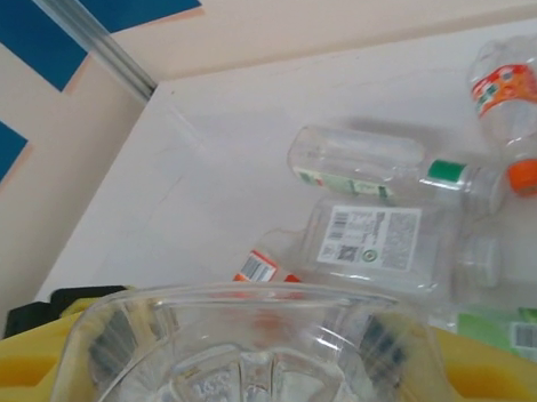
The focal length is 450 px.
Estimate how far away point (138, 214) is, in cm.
69.2
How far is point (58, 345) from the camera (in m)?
0.075
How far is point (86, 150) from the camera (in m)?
0.855
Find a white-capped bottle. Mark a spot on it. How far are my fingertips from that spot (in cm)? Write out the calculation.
Where the fingertips would meet: at (248, 335), depth ≈ 9.4 cm
White-capped bottle: at (393, 168), depth ≈ 41.7 cm
Forward = object depth - fingertip depth = 41.7 - 9.4 = 32.3 cm
Right of the fingertips ≈ 14.0 cm
Down from the fingertips ≈ -3.9 cm
Distance = sqrt(forward^2 + right^2 + down^2) = sqrt(32.3^2 + 14.0^2 + (-3.9)^2) = 35.4 cm
